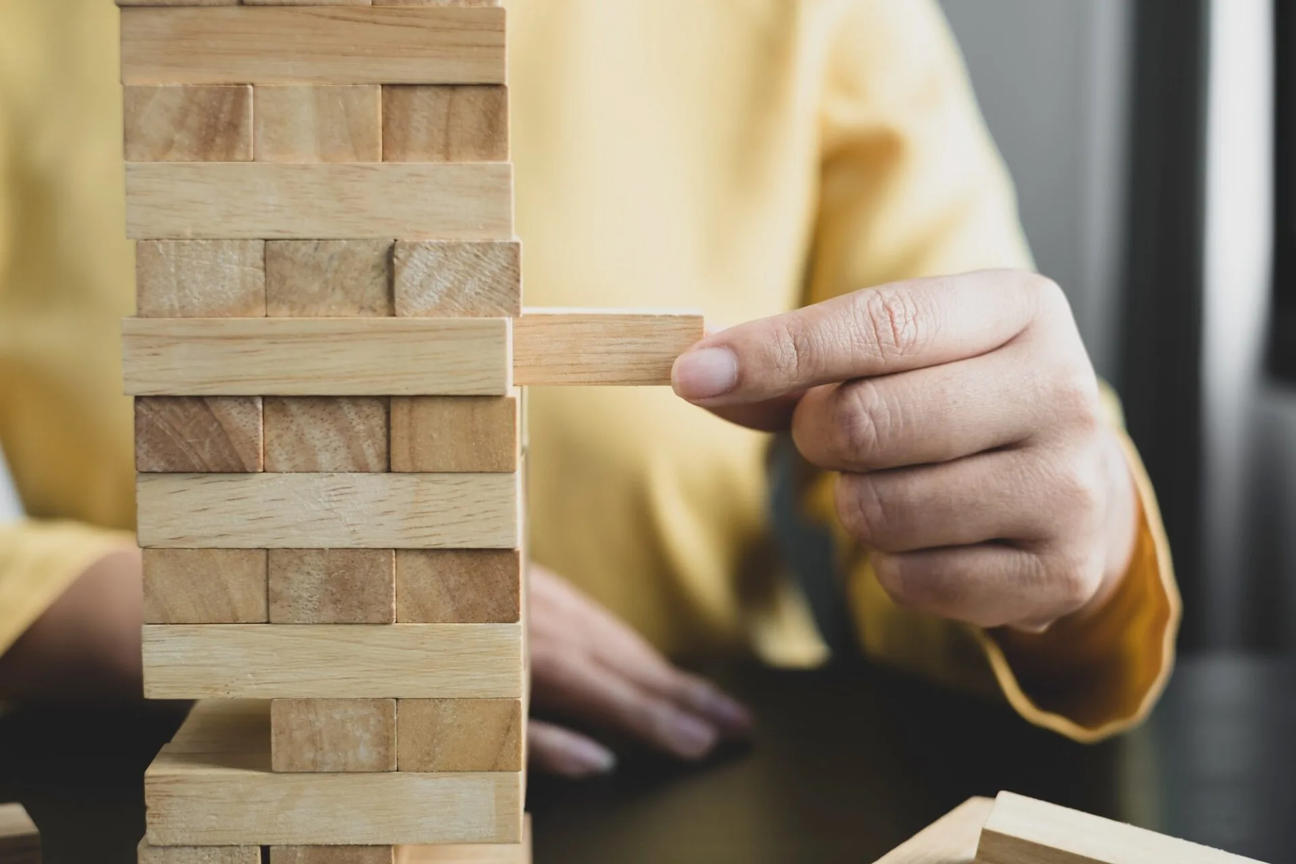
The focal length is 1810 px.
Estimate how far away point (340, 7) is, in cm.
34.9
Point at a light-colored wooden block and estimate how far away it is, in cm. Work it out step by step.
Location: (316, 356)
Endpoints: (122, 352), (511, 356)
Size in the image = √((511 - 122)² + (356 - 352)²) = 389 px
Actual size ≈ 7.5 cm
Depth = focal length · actual size / size in the image = 1810 · 7.5 / 389 = 34.9 cm
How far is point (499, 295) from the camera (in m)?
0.35
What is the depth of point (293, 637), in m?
0.36
